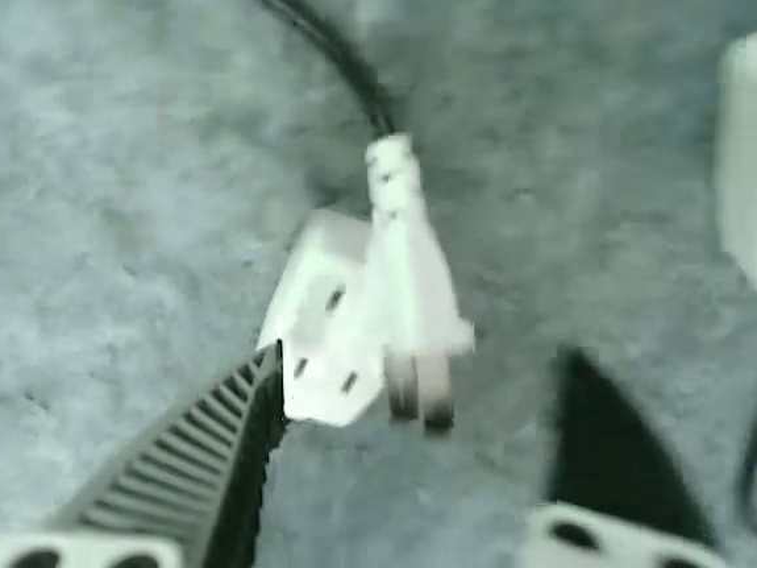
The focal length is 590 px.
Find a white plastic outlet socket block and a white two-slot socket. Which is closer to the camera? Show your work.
White plastic outlet socket block: pixel (743, 132), depth ≈ 10.5 cm
White two-slot socket: pixel (333, 377), depth ≈ 13.5 cm
Depths: 10.5 < 13.5
Closer to the camera: white plastic outlet socket block
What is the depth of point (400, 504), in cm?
19.5
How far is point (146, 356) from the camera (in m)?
0.16
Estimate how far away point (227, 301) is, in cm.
14.8
